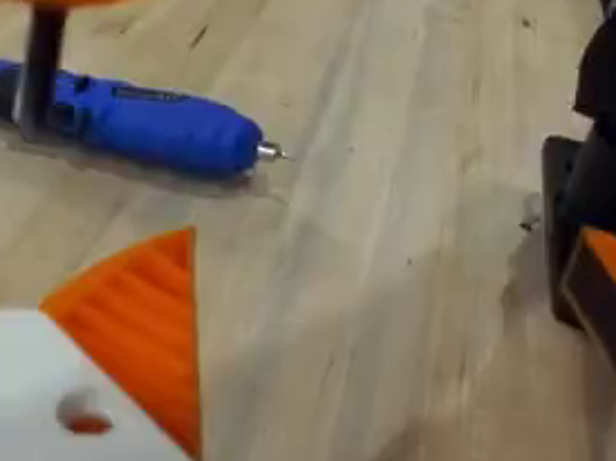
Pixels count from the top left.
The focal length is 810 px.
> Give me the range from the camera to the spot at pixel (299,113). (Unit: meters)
About 0.596 m from the camera.
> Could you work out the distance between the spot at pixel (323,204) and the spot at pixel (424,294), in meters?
That's roughly 0.089 m.
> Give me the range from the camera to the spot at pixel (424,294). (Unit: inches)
The spot at pixel (424,294) sits about 17.8 in away.
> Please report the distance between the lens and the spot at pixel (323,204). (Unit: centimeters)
I'd estimate 50.4 cm.
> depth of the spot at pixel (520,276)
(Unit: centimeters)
Close to 48.2 cm.
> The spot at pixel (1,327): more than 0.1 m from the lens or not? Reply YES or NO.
YES
